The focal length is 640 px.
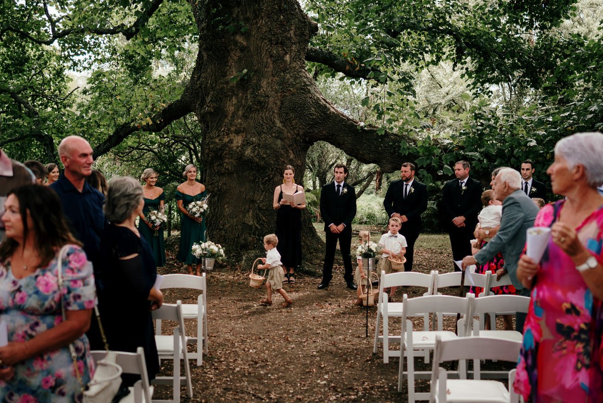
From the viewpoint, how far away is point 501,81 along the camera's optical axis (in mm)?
15974

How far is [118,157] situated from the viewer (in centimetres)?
1824

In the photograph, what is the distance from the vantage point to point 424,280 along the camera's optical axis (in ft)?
21.1

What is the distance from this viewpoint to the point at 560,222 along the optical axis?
293 cm

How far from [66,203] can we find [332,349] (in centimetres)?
352

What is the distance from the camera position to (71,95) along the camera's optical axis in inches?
639

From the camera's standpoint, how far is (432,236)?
20876 mm

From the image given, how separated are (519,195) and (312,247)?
7775 mm

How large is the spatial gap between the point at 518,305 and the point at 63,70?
14711 mm

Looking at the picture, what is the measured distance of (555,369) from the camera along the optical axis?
2921 mm

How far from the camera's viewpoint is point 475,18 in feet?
52.0

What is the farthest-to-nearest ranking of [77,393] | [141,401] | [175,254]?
[175,254]
[141,401]
[77,393]

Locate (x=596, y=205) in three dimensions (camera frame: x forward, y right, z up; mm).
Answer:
(2911, 1318, -19)

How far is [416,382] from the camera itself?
577 cm

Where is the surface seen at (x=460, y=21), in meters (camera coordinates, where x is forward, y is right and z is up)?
(16.22, 3.95, 4.46)

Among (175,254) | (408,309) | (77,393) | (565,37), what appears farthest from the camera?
(565,37)

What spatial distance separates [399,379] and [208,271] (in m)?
6.60

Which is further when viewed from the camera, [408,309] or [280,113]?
[280,113]

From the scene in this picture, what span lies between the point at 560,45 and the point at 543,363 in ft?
47.2

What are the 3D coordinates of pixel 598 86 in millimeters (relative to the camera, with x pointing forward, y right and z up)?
(11237, 5086, 1964)

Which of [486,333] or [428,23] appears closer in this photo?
[486,333]

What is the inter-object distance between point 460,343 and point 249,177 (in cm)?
880

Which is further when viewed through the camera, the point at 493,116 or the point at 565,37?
the point at 565,37
